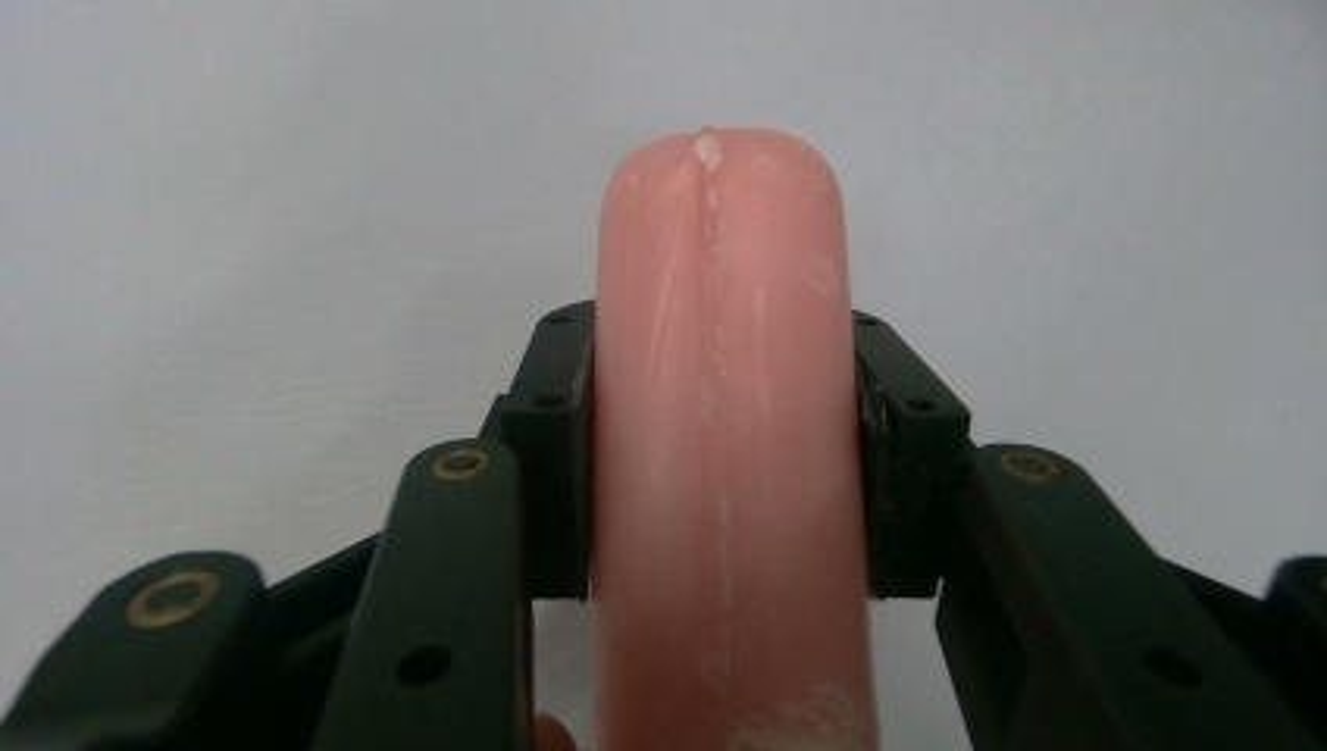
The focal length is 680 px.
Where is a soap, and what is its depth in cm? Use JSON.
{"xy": [730, 536], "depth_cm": 7.5}
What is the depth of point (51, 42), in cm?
13.4
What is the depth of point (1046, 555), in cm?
6.2
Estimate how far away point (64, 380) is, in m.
0.120
